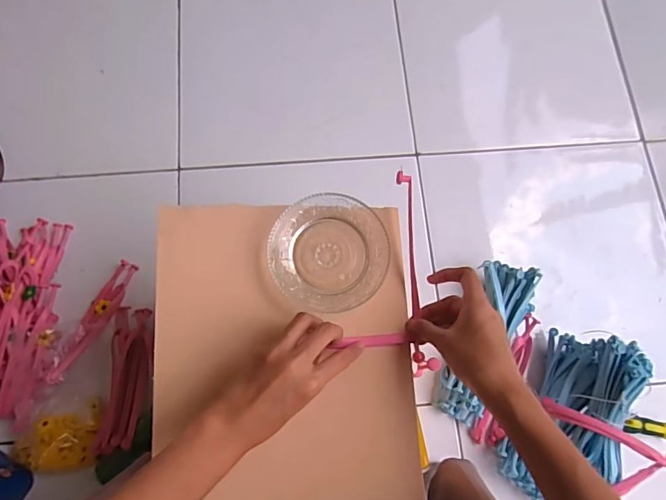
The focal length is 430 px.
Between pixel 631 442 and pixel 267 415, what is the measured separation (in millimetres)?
482

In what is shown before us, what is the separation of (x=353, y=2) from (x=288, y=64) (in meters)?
0.17

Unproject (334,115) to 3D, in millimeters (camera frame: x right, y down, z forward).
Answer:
(3, -234, 753)

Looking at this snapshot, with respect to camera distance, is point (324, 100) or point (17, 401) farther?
point (324, 100)

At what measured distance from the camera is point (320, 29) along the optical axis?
79.9 cm

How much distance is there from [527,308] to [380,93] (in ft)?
1.41

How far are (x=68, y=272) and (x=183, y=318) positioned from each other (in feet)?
1.18

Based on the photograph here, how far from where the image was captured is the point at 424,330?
39.1 centimetres

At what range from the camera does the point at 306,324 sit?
366mm

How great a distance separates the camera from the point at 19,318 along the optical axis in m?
0.58

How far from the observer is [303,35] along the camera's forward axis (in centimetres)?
79.6

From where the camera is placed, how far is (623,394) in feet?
1.75

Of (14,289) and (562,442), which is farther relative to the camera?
(14,289)

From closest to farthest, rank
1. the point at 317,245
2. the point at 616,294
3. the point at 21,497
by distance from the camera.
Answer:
the point at 317,245 → the point at 21,497 → the point at 616,294

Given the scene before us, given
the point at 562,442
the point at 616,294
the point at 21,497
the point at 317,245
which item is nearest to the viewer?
the point at 562,442

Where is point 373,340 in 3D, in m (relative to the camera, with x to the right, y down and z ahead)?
(0.039, 0.086, 0.410)

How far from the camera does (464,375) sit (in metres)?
0.34

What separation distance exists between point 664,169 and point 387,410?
70.19 inches

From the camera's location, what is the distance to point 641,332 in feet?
2.13

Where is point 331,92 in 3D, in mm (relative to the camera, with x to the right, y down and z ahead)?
(-2, -278, 765)

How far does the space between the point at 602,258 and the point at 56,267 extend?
848 mm

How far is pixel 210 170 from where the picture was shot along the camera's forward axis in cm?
71.0

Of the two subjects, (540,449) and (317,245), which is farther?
(317,245)
